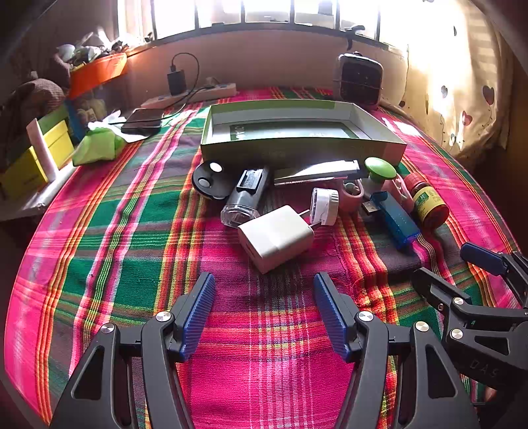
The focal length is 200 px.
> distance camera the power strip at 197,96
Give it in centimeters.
About 41.8 centimeters.
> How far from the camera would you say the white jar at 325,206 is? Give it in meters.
About 0.139 meters.
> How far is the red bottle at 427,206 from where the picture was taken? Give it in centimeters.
About 13.8 centimeters.
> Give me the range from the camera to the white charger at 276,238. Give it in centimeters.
About 12.4 centimeters.
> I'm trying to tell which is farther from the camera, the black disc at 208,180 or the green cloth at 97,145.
The green cloth.
